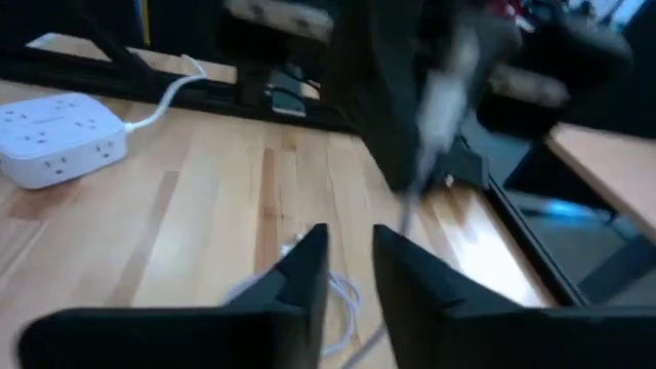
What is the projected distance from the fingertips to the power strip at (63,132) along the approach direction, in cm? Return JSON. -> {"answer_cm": 23.4}
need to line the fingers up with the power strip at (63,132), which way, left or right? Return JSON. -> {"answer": "left"}
